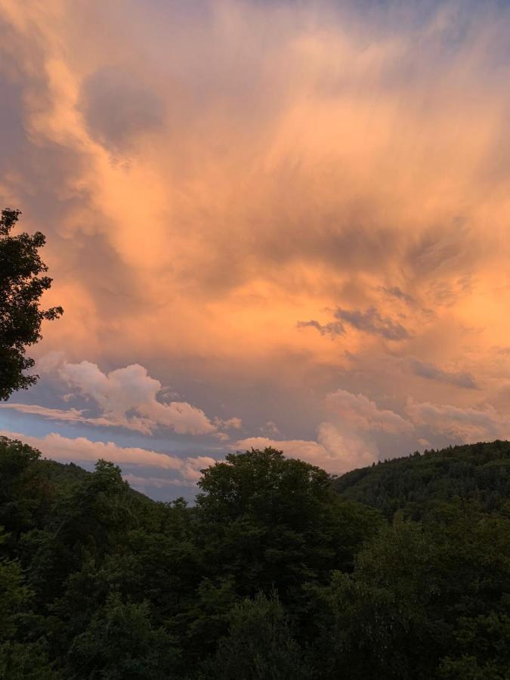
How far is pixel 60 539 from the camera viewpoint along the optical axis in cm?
3894

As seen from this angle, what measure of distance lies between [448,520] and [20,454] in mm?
46726

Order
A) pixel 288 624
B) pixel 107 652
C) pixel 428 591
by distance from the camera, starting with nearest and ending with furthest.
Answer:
pixel 428 591 → pixel 107 652 → pixel 288 624

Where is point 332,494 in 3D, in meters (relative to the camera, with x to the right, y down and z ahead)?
(7.62, 15.28, 43.12)

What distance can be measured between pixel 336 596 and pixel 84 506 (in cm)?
2698

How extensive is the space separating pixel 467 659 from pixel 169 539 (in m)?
25.5

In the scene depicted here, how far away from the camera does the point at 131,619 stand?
80.7 ft

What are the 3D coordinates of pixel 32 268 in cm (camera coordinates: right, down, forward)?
(-870, -279, 1703)

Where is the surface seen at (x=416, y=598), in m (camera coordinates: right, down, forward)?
(7.40, 11.84, 19.95)

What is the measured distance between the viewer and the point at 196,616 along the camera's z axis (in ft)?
101

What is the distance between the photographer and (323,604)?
28125 mm

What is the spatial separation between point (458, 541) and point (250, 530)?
1546cm

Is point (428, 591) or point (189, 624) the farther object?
point (189, 624)

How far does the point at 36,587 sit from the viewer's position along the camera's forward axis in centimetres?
3728

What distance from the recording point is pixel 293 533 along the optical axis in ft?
111

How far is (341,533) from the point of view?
3650 cm

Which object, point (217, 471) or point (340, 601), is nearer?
point (340, 601)

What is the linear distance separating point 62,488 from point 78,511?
1722cm

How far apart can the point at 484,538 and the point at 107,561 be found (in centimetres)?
2778

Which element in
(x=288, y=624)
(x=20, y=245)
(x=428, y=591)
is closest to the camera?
(x=20, y=245)

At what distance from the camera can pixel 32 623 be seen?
3266 cm

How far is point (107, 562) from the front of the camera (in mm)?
34500

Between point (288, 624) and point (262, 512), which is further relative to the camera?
point (262, 512)
